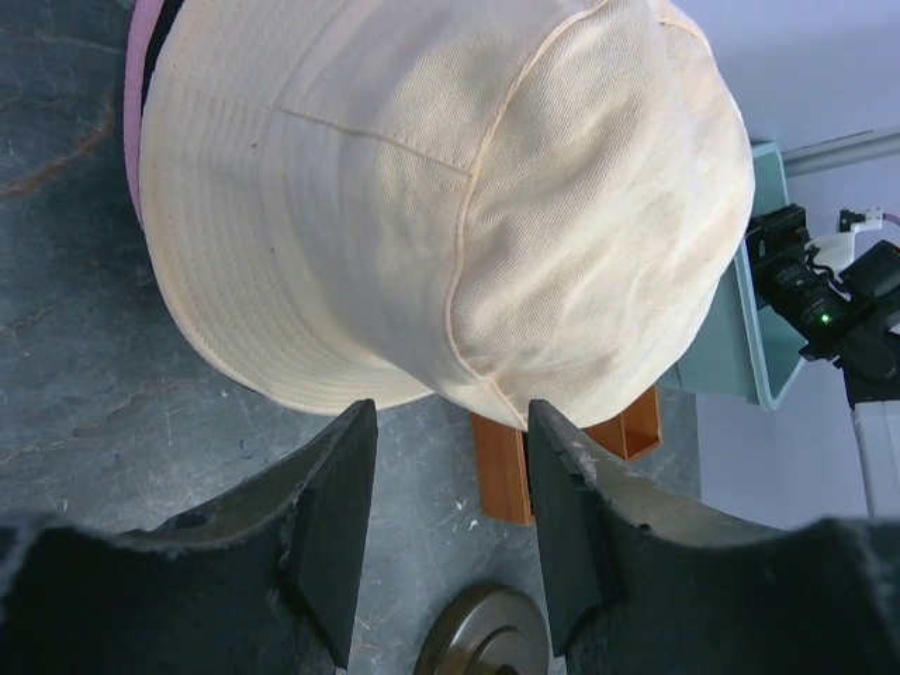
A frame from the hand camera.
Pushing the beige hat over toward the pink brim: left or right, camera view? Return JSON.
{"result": "left"}
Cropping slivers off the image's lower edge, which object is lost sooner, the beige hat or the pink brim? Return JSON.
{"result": "the beige hat"}
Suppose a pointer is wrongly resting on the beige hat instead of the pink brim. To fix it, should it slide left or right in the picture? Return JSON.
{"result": "left"}
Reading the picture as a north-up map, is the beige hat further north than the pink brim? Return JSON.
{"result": "no"}
